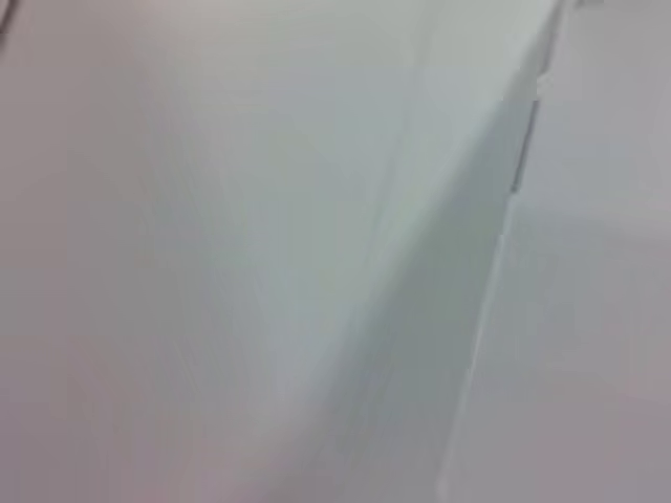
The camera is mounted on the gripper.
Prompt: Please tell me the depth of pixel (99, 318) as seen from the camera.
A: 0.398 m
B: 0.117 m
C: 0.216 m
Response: A

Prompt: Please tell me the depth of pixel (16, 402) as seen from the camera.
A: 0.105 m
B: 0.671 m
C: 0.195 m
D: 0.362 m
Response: D

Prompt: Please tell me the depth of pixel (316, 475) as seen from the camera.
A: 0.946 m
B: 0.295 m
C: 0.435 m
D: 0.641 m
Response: D

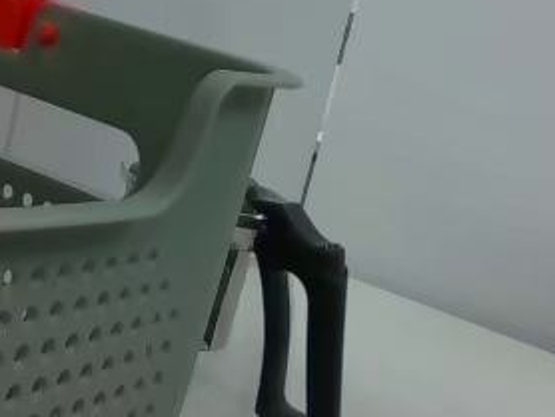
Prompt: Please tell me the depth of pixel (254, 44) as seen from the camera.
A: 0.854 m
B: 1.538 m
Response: A

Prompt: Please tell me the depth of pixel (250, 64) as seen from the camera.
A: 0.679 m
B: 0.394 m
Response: B

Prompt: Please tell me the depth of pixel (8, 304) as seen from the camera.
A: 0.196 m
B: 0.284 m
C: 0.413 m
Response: B

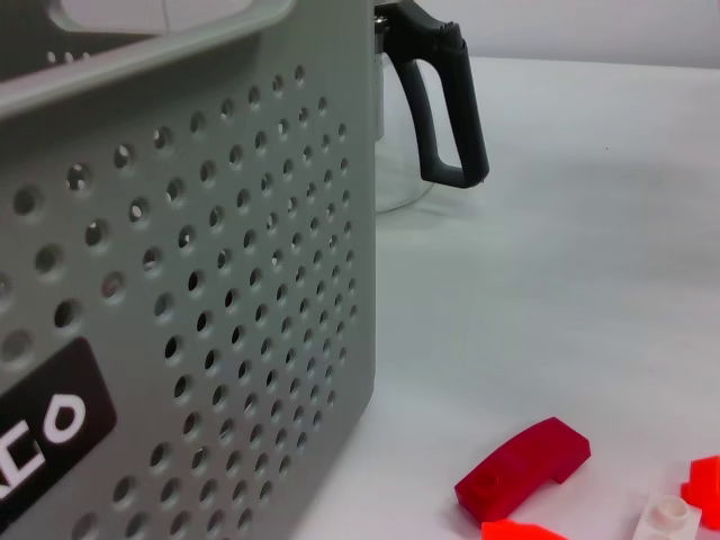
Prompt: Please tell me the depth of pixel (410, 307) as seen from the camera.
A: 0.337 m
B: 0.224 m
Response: A

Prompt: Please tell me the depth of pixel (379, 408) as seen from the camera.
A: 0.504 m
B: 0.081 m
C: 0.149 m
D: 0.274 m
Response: D

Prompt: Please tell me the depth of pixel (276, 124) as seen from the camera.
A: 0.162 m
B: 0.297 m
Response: A

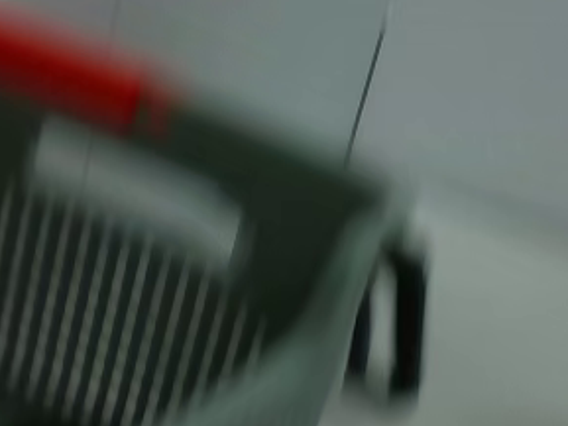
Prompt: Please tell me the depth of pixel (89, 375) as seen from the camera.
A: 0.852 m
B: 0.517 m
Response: B

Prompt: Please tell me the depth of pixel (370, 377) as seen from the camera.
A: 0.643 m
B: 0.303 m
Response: A

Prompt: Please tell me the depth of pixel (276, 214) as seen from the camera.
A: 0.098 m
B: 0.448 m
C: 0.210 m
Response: B

